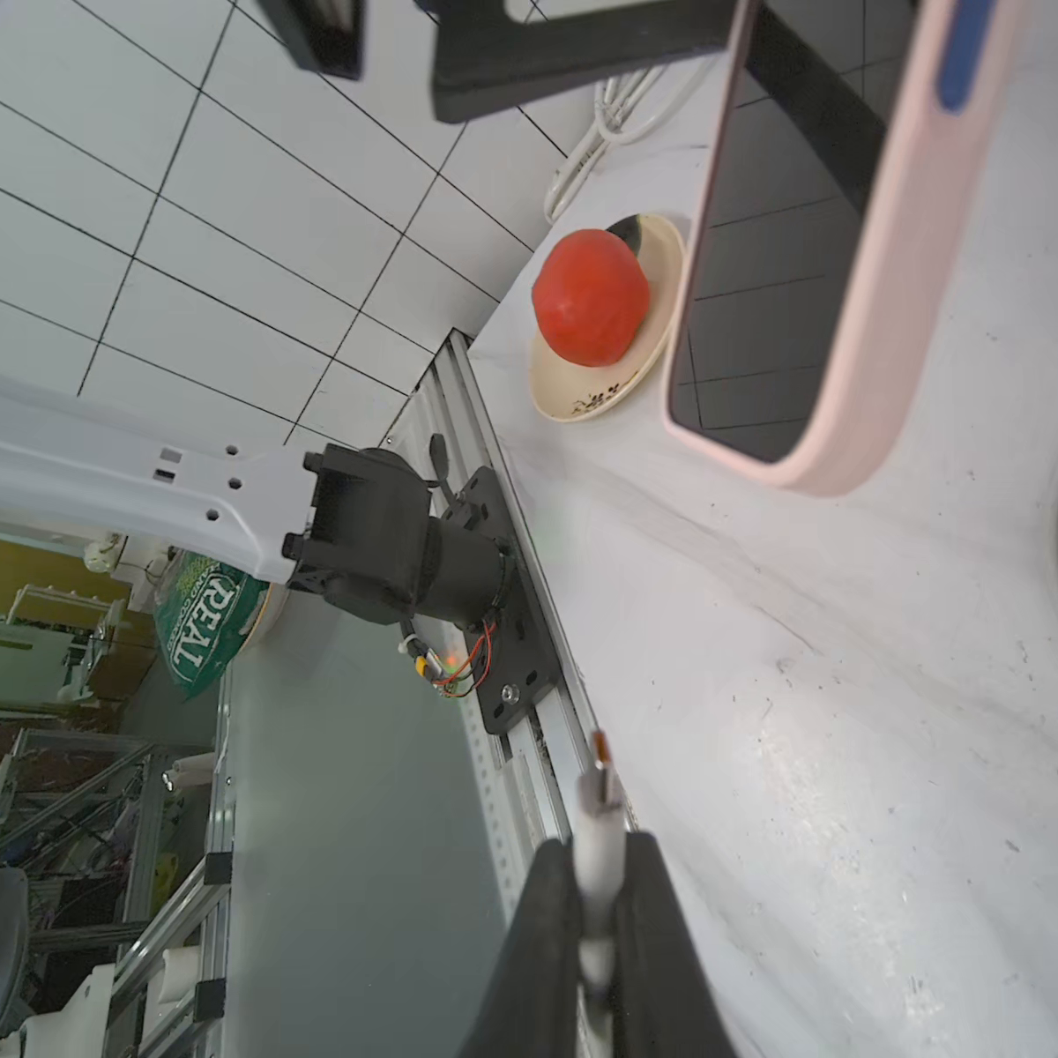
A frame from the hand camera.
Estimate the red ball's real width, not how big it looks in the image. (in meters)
0.073 meters

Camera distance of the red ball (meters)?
0.381 meters

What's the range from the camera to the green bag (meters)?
0.686 meters

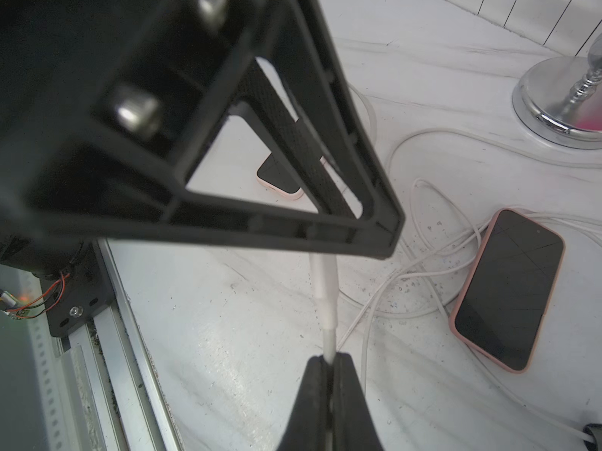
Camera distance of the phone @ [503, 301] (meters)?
0.255 meters

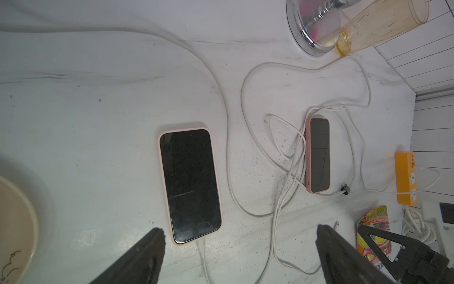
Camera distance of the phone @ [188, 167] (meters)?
0.231 meters

